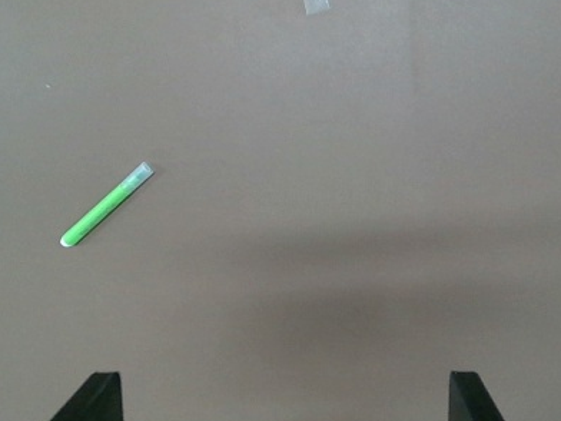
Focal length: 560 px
Quick one: depth of the spot at pixel column 120, row 95?
a) 596 mm b) 379 mm c) 936 mm d) 1471 mm
a

What distance separates the spot at pixel column 468, row 201 from the camera?
a) 300 mm b) 1023 mm c) 1889 mm d) 554 mm
d

Which one is farther, camera-wise: the spot at pixel column 501, row 89 or the spot at pixel column 331, row 414?
a) the spot at pixel column 501, row 89 b) the spot at pixel column 331, row 414
b

Tell me the distance from the viewpoint to the spot at pixel column 497, row 285.
a) 2017 mm b) 566 mm c) 1068 mm
b

What is the distance between the camera and the spot at pixel column 451, row 277?
a) 388 mm b) 573 mm
b

The spot at pixel column 348, row 298 — depth?
a) 301 mm b) 424 mm c) 596 mm
c

